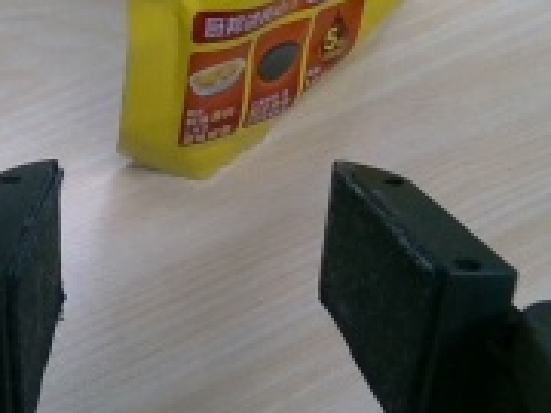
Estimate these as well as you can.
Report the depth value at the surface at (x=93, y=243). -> 6.1 in
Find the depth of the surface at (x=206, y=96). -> 6.1 in
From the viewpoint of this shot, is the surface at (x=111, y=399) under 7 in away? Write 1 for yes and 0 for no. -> 1
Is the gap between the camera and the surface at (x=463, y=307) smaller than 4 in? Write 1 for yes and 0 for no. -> 1
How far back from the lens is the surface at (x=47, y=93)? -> 7.0 in
